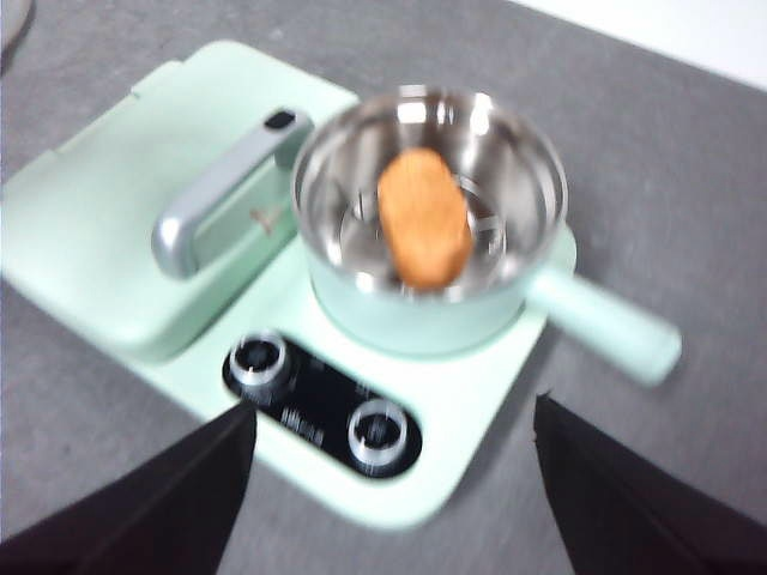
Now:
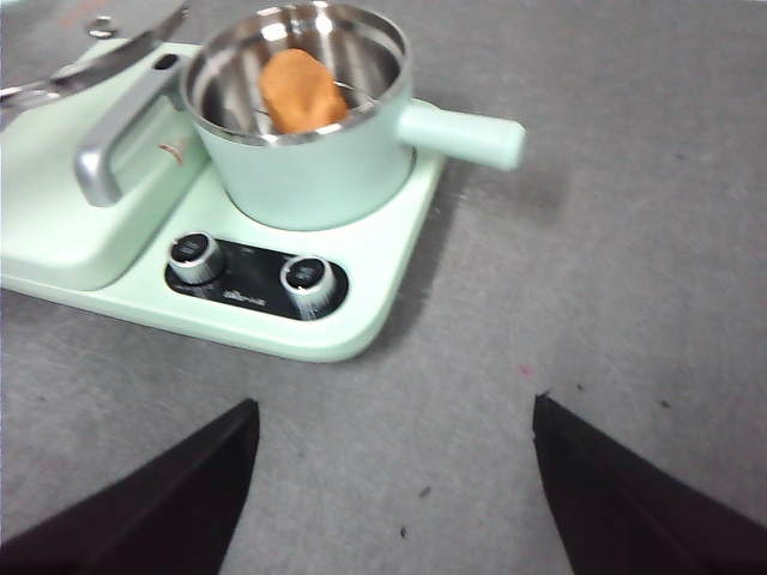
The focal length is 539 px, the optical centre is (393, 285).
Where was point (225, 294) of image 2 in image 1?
[284, 414]
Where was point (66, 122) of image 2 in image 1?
[158, 145]
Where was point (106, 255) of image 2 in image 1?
[166, 337]
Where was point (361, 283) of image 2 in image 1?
[434, 450]
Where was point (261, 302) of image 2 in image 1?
[320, 437]
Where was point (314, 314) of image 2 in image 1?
[376, 473]
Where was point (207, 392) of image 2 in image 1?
hidden
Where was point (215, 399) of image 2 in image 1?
[242, 512]
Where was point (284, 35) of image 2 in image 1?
[423, 119]
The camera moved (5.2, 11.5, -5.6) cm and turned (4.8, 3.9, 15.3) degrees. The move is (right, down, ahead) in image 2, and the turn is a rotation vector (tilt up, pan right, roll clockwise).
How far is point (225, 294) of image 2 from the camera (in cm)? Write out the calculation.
Same point in image 1: (284, 414)
Lens distortion: small
Corrected for the turn = (284, 414) rotated by (-4.8, -3.9, -15.3) degrees = (288, 495)
Shift in y = 495 - 294 = 201 px
Pixels from centre = 495 - 285 = 210 px
Depth = (focal length · move down - pixels from centre · move ahead) / shift = (539 · 11.5 - 210 · (-5.6)) / 201 = (6198.5 - (-1176)) / 201 = 7374.5 / 201 = 36.7 cm
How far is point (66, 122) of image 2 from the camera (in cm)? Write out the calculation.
Same point in image 1: (158, 145)
Lens distortion: small
Corrected for the turn = (158, 145) rotated by (-4.8, -3.9, -15.3) degrees = (93, 261)
Shift in y = 261 - 122 = 139 px
Pixels from centre = 261 - 285 = -24 px
Depth = (focal length · move down - pixels from centre · move ahead) / shift = (539 · 11.5 - (-24) · (-5.6)) / 139 = (6198.5 - 134.4) / 139 = 6064.1 / 139 = 43.6 cm
